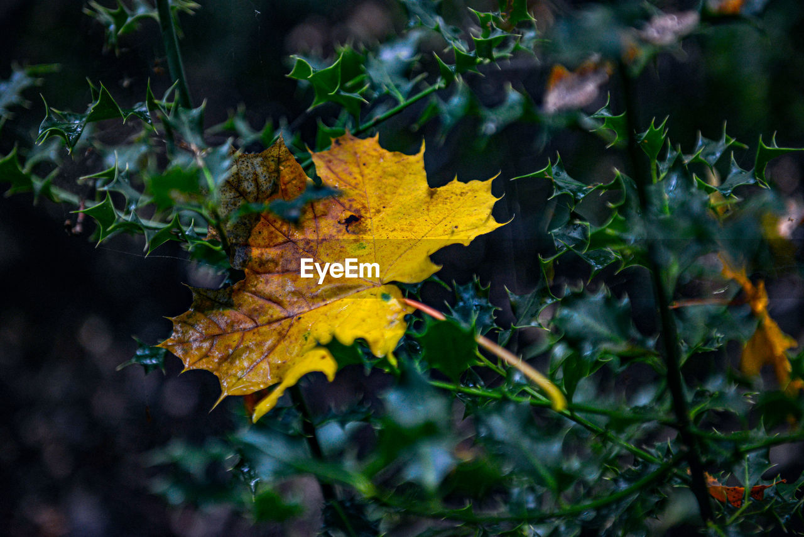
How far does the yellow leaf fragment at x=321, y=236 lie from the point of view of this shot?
Approx. 0.283 m.
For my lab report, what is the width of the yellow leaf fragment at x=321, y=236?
Approx. 0.107 m.
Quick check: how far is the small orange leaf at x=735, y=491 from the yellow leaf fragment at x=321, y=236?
Approx. 0.246 m.
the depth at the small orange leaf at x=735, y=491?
Approx. 0.336 m.
